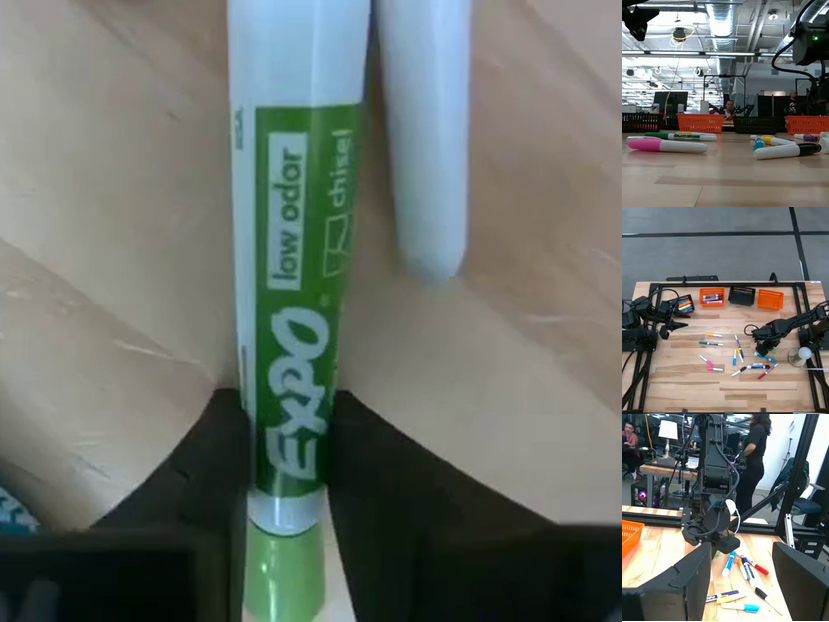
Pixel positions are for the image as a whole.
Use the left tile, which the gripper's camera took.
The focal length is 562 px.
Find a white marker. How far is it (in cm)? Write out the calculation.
Position in the image: (427, 141)
Opposite edges: (389, 139), (467, 139)
Apparent size = 467 - 389 = 78 px
Actual size ≈ 1.0 cm
Distance = focal length · actual size / apparent size = 562 · 1.0 / 78 = 7.2 cm
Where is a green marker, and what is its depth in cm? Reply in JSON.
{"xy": [292, 296], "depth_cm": 8.0}
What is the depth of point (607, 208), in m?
0.087
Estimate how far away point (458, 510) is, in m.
0.062
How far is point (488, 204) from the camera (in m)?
0.088
